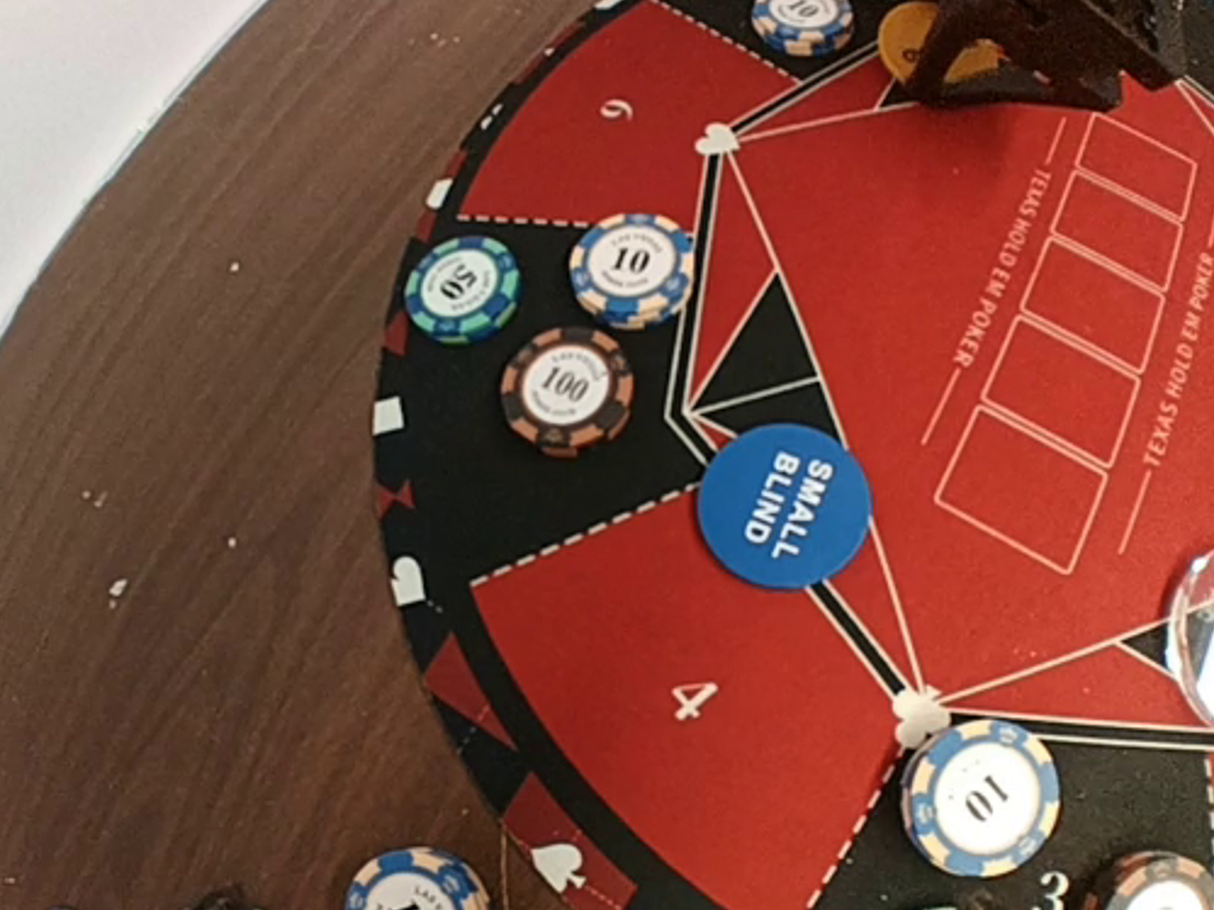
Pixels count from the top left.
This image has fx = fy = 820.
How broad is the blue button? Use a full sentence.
Width-wise, the blue button comes in at 48 millimetres.

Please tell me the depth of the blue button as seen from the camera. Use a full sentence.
In camera coordinates, the blue button has a depth of 225 millimetres.

